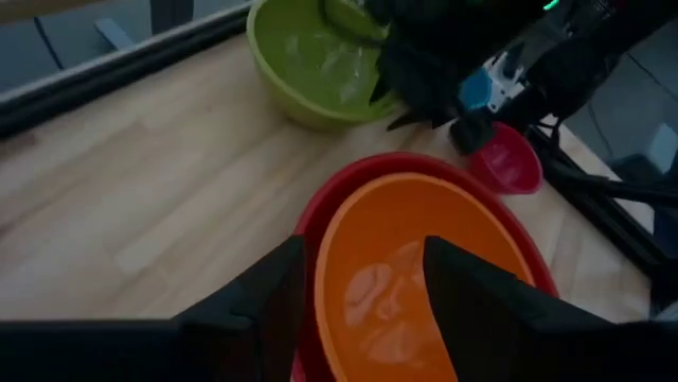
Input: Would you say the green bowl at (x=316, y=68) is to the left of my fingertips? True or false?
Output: True.
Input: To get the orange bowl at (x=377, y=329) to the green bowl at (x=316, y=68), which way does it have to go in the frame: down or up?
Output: up
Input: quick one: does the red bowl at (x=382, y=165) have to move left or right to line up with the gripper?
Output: left
